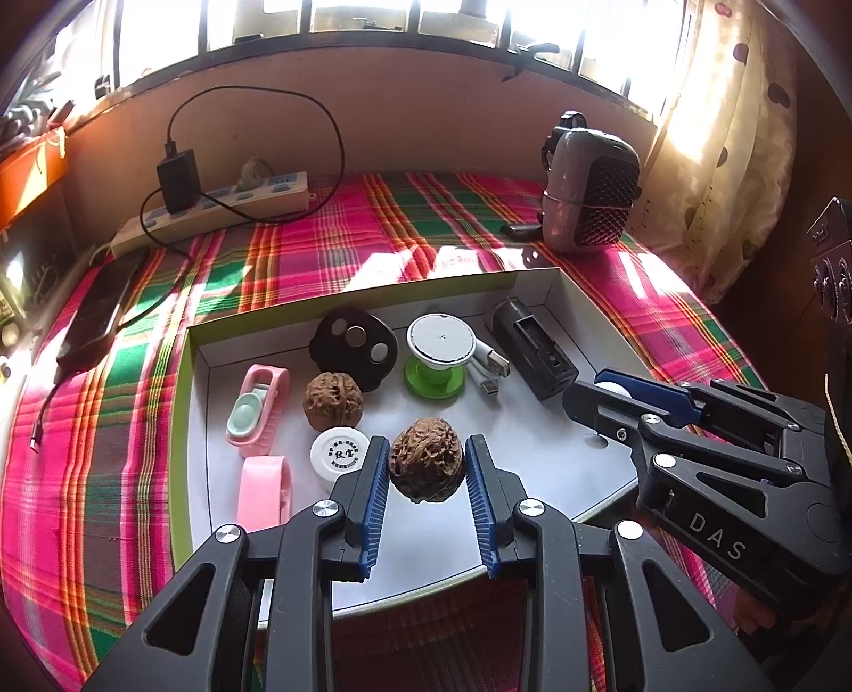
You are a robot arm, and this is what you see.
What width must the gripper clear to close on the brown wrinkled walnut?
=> Around 0.025 meters.
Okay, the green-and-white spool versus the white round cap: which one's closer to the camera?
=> The white round cap.
